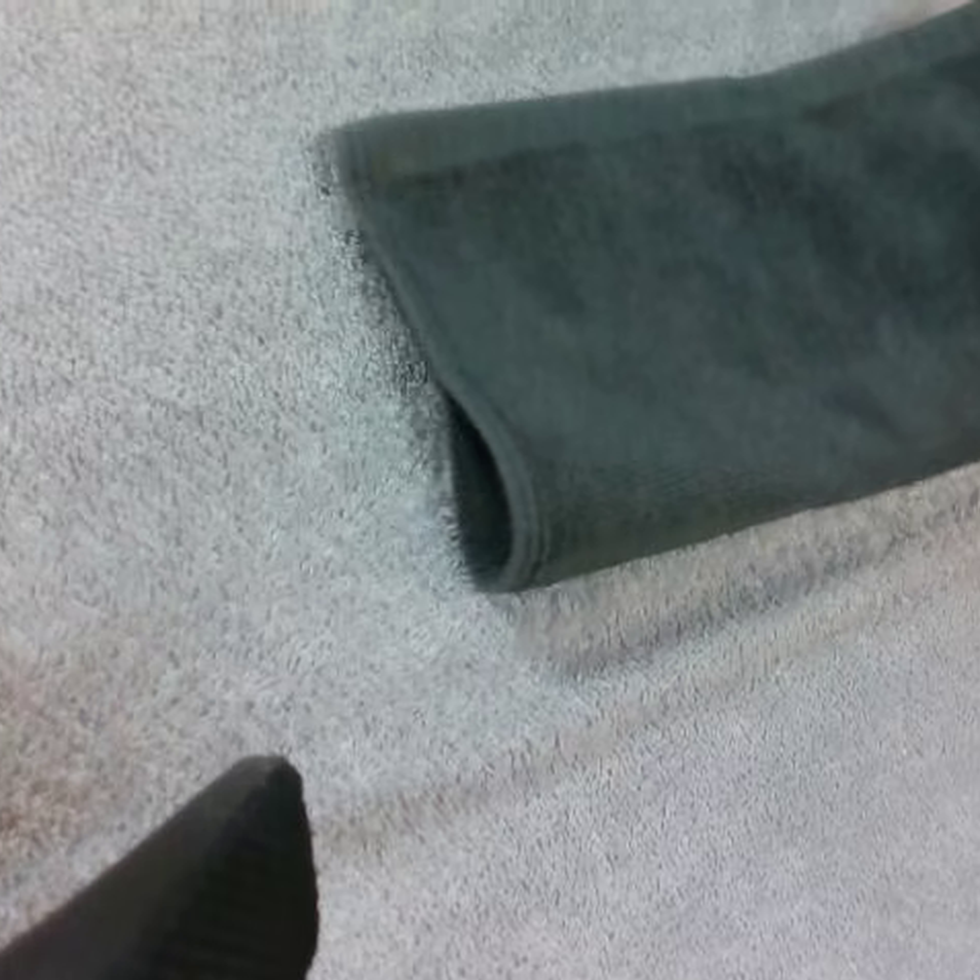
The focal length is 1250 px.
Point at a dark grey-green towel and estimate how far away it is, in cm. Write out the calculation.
Location: (709, 309)
Endpoints: (767, 75), (880, 489)
Span in the image = √((880 - 767)² + (489 - 75)²) = 429 px
Actual span ≈ 13.7 cm
Depth = focal length · actual span / span in the image = 1250 · 13.7 / 429 = 39.9 cm
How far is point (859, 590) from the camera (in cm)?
39.5
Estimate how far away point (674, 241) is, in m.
0.370
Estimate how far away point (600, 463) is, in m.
0.347
